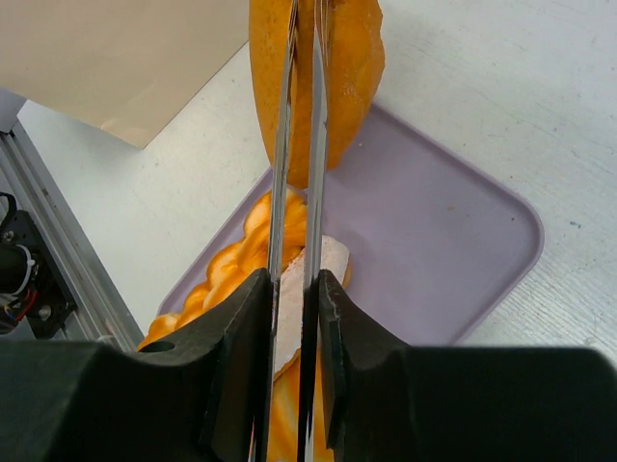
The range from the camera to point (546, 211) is 267 mm.
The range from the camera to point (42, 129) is 566 mm.
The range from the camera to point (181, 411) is 54 mm.
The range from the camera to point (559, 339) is 249 mm.
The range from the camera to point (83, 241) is 482 mm.
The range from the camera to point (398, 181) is 314 mm.
